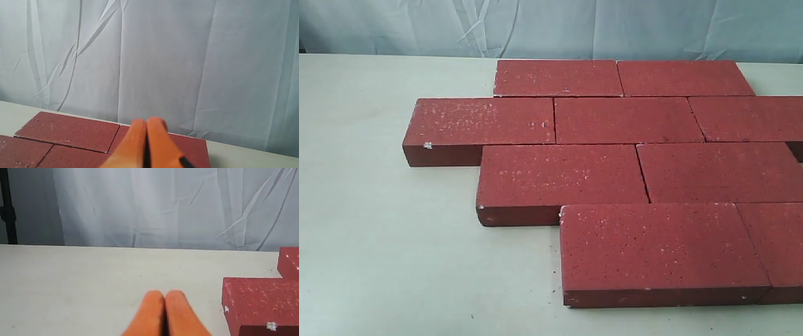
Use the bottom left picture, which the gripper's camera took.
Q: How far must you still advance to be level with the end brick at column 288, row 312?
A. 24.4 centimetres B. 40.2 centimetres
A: A. 24.4 centimetres
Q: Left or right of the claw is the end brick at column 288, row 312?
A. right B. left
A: A. right
